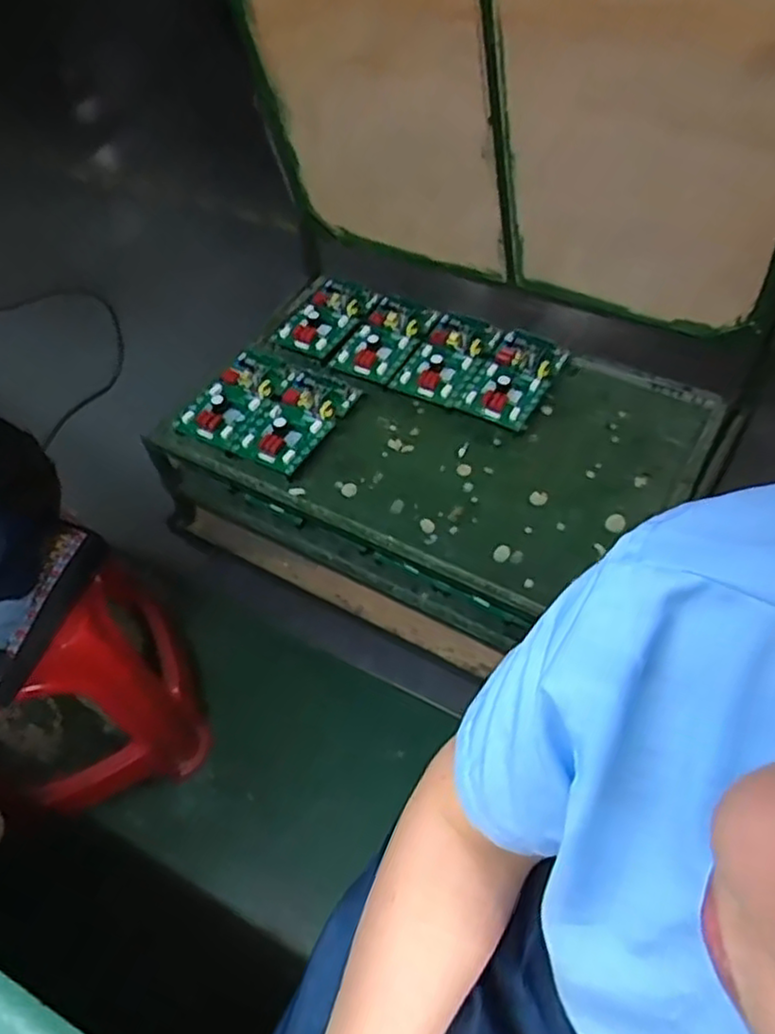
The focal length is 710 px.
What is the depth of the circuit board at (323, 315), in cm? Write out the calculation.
Opposite edges: (356, 285), (294, 351)
True span ≈ 17.9 cm
Apparent span = √((356 − 294)² + (351 − 285)²) = 91 px
Distance = focal length × true span / apparent span = 710 × 17.9 / 91 = 139.7 cm
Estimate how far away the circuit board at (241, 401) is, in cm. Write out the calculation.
Opposite edges: (278, 358), (200, 439)
True span ≈ 19.7 cm
Apparent span = √((278 − 200)² + (439 − 358)²) = 112 px
Distance = focal length × true span / apparent span = 710 × 19.7 / 112 = 124.9 cm
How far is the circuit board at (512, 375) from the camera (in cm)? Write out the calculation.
Opposite edges: (537, 337), (484, 420)
True span ≈ 17.2 cm
Apparent span = √((537 − 484)² + (420 − 337)²) = 98 px
Distance = focal length × true span / apparent span = 710 × 17.2 / 98 = 124.6 cm
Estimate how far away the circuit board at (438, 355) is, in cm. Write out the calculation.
Opposite edges: (476, 320), (417, 399)
True span ≈ 17.7 cm
Apparent span = √((476 − 417)² + (399 − 320)²) = 99 px
Distance = focal length × true span / apparent span = 710 × 17.7 / 99 = 126.9 cm
